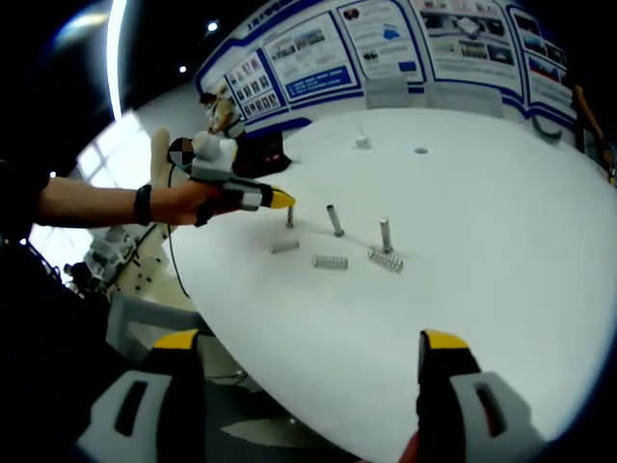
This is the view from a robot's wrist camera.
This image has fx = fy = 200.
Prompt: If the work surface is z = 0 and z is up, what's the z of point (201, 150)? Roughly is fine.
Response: Its height is 21 cm.

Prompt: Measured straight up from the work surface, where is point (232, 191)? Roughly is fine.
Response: Its height is 13 cm.

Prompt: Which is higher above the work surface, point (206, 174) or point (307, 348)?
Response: It's point (206, 174).

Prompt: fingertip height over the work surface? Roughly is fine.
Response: The drop is 10 cm.

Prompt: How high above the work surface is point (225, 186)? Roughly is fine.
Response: It's 14 cm up.

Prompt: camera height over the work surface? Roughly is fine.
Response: It's 23 cm up.

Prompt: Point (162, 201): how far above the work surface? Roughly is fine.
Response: Its height is 18 cm.

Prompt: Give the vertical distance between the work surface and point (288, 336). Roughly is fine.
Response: Its height is 0 cm.

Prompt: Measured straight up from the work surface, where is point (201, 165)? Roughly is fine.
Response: Its height is 19 cm.

